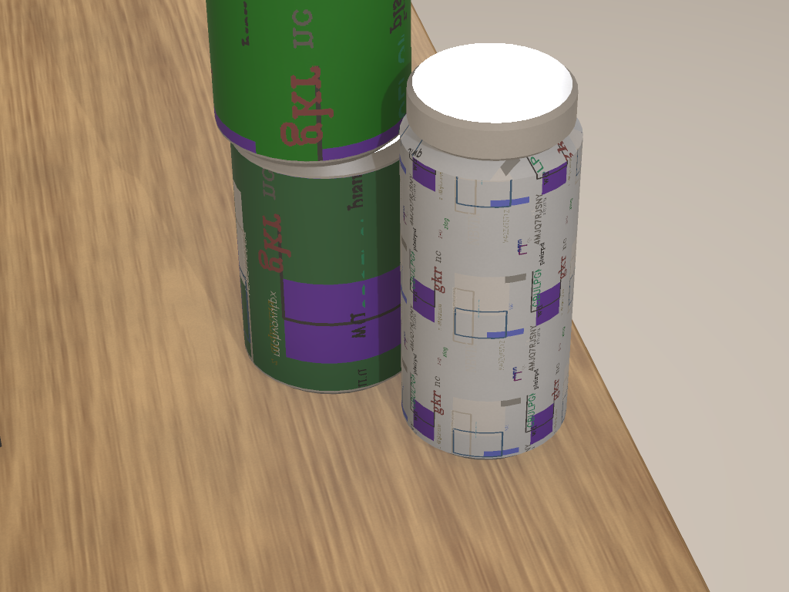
3D distance between the surface at x=496, y=32 and the can at x=320, y=270 = 194.3 cm
depth reading for the can at x=320, y=270 = 69.9 cm
nearest pick (the surface at x=729, y=317, the surface at x=273, y=117) = the surface at x=273, y=117
depth at the surface at x=480, y=18 = 263.4 cm
